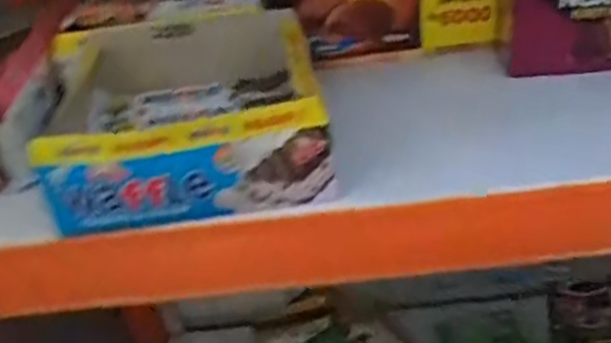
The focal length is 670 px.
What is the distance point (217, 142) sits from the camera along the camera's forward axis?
34.4 cm

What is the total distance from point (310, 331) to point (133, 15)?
0.41 meters

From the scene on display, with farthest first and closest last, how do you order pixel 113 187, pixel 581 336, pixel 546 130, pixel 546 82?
pixel 581 336 → pixel 546 130 → pixel 546 82 → pixel 113 187

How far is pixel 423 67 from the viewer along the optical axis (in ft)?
1.74

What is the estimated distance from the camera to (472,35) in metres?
0.55

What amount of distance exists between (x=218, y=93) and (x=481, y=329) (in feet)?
1.54

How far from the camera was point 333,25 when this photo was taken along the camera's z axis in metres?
0.54

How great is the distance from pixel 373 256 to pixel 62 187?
0.17 metres

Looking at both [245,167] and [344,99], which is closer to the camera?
[245,167]

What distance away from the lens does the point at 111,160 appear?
0.35m

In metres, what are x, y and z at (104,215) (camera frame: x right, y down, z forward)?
(-0.110, 0.024, 0.367)

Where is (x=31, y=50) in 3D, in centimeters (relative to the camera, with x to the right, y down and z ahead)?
(-19.2, -8.5, 47.0)

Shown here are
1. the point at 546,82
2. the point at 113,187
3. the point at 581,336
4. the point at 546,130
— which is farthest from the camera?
the point at 581,336

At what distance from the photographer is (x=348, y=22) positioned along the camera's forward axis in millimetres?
527

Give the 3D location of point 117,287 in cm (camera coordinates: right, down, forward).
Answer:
(-10.8, 6.6, 38.2)

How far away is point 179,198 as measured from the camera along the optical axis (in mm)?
365

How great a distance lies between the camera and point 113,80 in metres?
0.50

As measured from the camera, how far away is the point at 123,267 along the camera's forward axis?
14.85 inches

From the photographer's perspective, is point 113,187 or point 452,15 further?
point 452,15

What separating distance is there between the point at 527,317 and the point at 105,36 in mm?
564

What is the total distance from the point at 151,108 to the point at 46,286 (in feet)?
0.49

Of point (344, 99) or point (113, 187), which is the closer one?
point (113, 187)

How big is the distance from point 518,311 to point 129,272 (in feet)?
1.74
